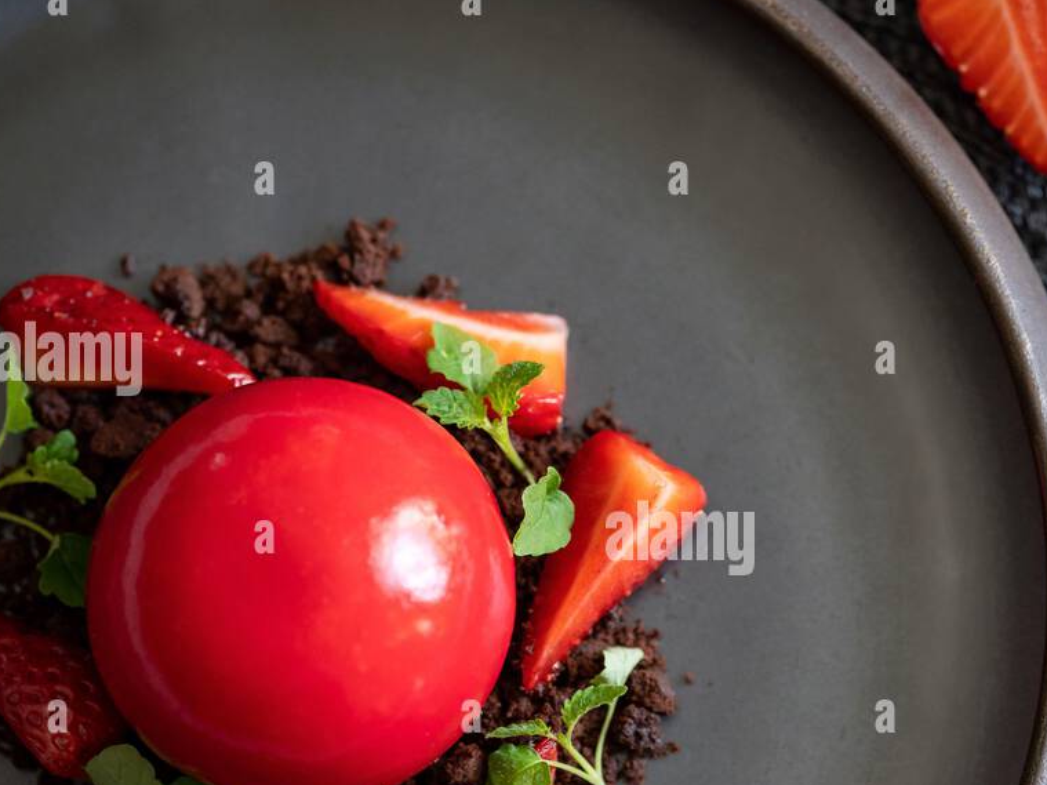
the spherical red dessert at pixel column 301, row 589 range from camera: 0.346 metres
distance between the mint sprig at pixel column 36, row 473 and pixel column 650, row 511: 0.096 metres
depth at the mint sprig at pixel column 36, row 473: 0.379 metres
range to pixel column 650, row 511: 0.378 metres
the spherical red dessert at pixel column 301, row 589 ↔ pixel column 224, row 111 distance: 0.094 metres
